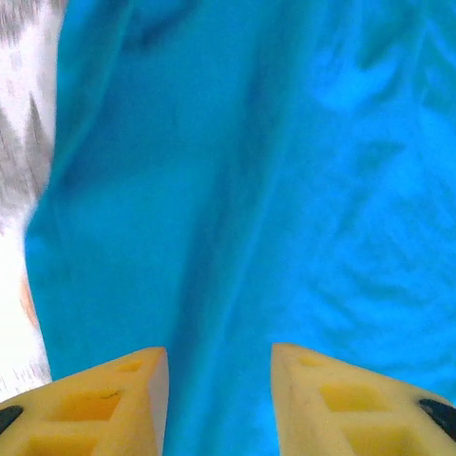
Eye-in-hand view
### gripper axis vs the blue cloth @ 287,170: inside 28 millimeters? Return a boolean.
false

